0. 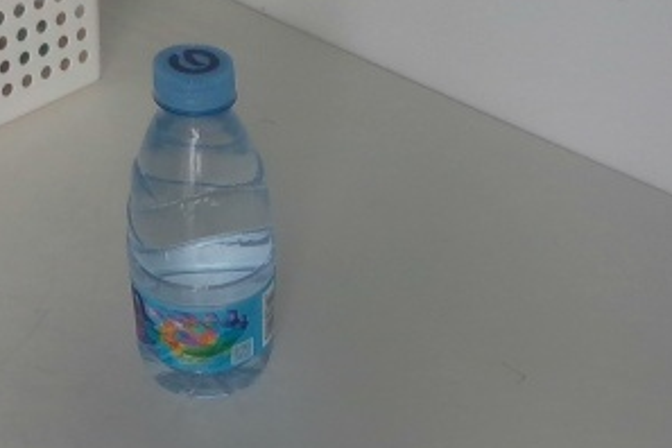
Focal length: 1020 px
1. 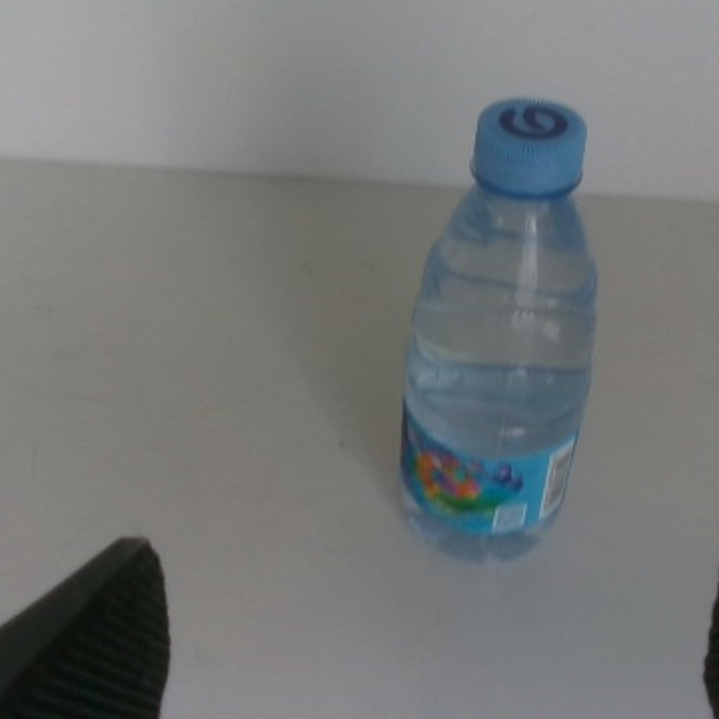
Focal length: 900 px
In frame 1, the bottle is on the right.
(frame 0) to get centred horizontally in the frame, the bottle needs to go right.
